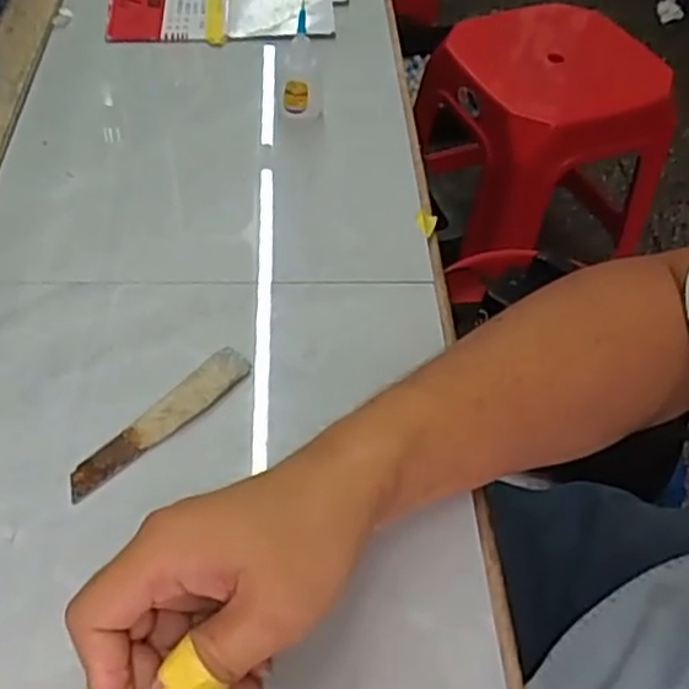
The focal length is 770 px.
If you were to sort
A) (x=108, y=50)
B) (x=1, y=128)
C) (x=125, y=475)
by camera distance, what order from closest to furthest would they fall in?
1. (x=125, y=475)
2. (x=1, y=128)
3. (x=108, y=50)

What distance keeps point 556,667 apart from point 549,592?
0.046 metres

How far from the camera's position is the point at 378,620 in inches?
14.54

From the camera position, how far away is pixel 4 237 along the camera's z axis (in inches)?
19.49

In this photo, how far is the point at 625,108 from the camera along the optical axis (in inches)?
41.82

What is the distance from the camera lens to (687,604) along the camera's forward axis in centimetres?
52.9

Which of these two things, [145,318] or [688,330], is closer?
[688,330]

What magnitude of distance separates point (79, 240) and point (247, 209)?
11.6 cm

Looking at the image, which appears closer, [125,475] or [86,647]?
[86,647]

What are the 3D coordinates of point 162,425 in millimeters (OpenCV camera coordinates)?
(-99, 43, 417)

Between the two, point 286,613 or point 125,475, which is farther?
point 125,475

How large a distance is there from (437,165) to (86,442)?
3.856 ft

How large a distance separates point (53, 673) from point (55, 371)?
0.165m

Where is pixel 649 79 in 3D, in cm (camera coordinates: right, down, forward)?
(42.8, -37.7, 108.6)

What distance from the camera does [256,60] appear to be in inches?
24.59

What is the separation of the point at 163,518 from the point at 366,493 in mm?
84

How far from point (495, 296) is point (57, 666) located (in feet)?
1.927

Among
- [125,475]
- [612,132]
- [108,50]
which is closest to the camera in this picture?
[125,475]

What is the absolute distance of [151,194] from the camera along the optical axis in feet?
1.745

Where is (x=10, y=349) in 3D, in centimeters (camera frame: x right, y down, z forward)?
(-20.0, 0.3, 44.8)

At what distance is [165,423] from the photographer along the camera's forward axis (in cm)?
41.8

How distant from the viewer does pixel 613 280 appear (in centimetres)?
43.3

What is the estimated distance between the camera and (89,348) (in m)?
0.452
